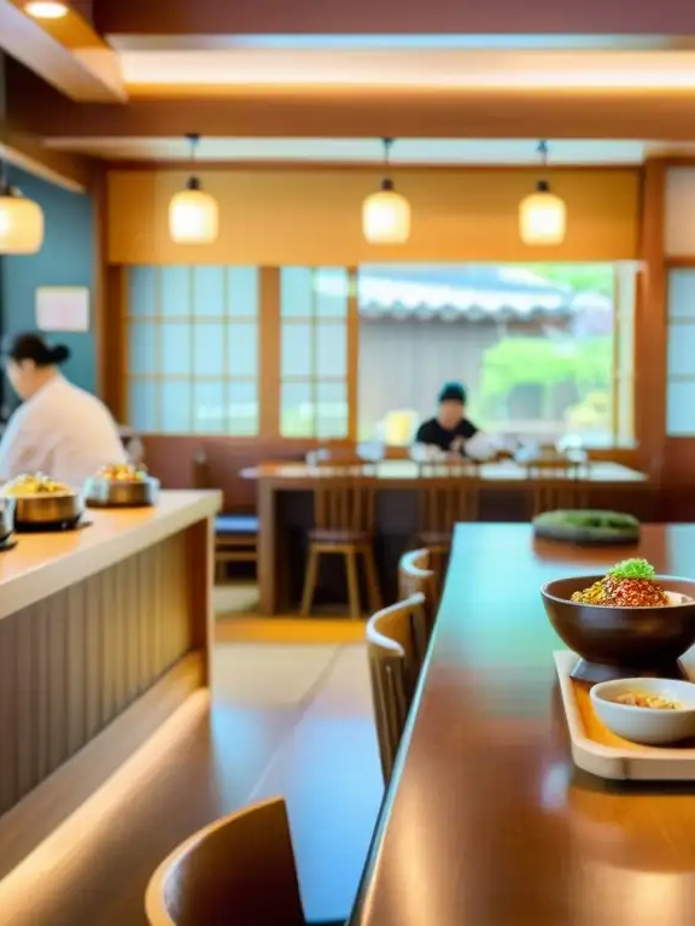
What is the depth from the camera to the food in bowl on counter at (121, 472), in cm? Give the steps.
Opposite edges: (97, 471), (148, 475)
Real size parallel to the image plane ≈ 18.2 cm
Apparent size = √((148 - 97)² + (475 - 471)²) = 51 px
Focal length ≈ 1210 px
Depth = focal length · real size / apparent size = 1210 · 18.2 / 51 = 431.8 cm
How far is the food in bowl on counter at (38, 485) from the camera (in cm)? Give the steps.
Opposite edges: (2, 490), (70, 486)
Real size parallel to the image plane ≈ 20.6 cm
Apparent size = √((70 - 2)² + (490 - 486)²) = 68 px
Depth = focal length · real size / apparent size = 1210 · 20.6 / 68 = 366.6 cm
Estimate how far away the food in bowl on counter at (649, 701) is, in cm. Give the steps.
Opposite edges: (613, 696), (679, 707)
Real size parallel to the image plane ≈ 8.4 cm
Apparent size = √((679 - 613)² + (707 - 696)²) = 67 px
Depth = focal length · real size / apparent size = 1210 · 8.4 / 67 = 151.7 cm
